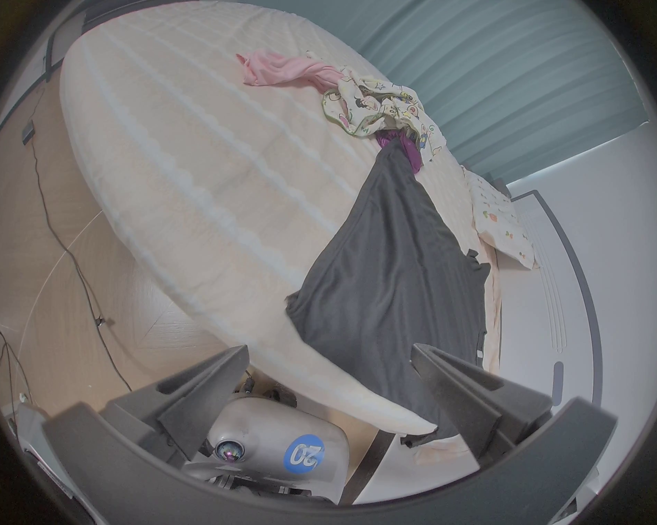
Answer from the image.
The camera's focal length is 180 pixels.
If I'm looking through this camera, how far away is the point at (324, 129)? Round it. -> 25 centimetres
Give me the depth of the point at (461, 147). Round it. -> 112 centimetres
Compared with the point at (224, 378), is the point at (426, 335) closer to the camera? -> No
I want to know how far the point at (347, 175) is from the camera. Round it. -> 25 centimetres
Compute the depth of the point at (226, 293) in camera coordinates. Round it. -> 14 centimetres
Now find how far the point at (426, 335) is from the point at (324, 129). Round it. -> 38 centimetres
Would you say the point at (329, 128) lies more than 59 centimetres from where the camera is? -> No
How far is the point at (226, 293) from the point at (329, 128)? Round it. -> 29 centimetres
